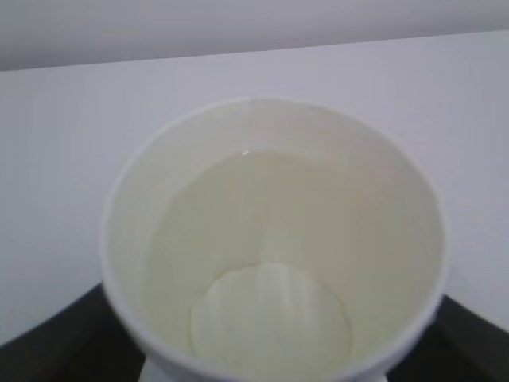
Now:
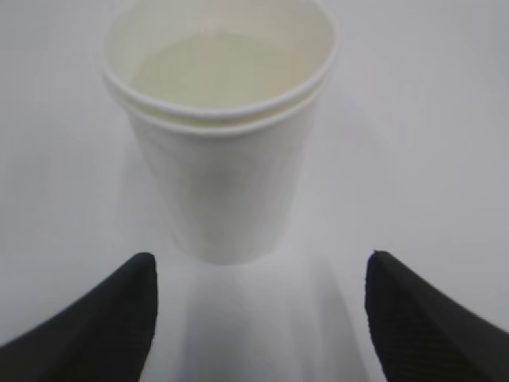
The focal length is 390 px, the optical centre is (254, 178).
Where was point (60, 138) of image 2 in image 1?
[62, 241]
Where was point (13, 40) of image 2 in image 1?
[20, 114]
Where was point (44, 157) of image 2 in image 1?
[41, 268]
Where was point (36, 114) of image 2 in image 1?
[37, 210]
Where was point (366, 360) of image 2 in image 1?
out of view
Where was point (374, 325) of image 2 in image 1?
on the gripper
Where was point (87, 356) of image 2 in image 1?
on the gripper
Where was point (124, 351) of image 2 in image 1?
on the gripper
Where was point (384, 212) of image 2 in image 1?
hidden
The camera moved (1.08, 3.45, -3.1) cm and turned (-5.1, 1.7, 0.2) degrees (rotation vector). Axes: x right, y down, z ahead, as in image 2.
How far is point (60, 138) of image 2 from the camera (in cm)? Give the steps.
Same point in image 1: (62, 241)
Lens distortion: small
Without the rotation = (62, 241) rotated by (5.1, -1.7, -0.2) degrees = (50, 207)
Shift in y = 207 - 138 = 69 px
Pixels from centre = 207 - 178 = 29 px
Depth = (focal length * move down - pixels from centre * move ahead) / shift = (390 * 3.45 - 29 * (-3.1)) / 69 = (1345.5 - (-89.9)) / 69 = 1435.4 / 69 = 20.8 cm
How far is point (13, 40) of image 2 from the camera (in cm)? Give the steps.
Same point in image 1: (20, 114)
Lens distortion: small
Without the rotation = (20, 114) rotated by (5.1, -1.7, -0.2) degrees = (-1, 77)
Shift in y = 77 - 40 = 37 px
Pixels from centre = 77 - 178 = -101 px
Depth = (focal length * move down - pixels from centre * move ahead) / shift = (390 * 3.45 - (-101) * (-3.1)) / 37 = (1345.5 - 313.1) / 37 = 1032.4 / 37 = 27.9 cm
